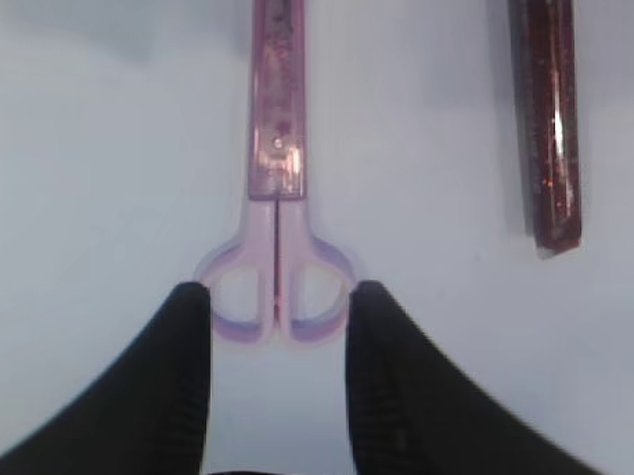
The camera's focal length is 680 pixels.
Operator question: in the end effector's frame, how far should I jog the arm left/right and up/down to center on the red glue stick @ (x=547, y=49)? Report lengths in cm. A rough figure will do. Move 8 cm right and 3 cm up.
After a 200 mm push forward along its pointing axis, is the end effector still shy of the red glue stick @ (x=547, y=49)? No
